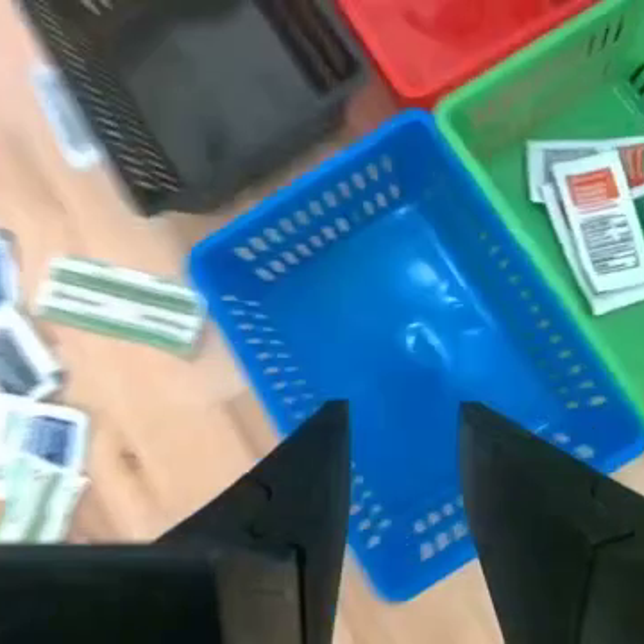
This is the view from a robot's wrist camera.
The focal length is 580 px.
How far are you from the blue bin at (401, 322)? Measure from the fingertips. Reply in plain English. Answer: Roughly 16.5 cm.
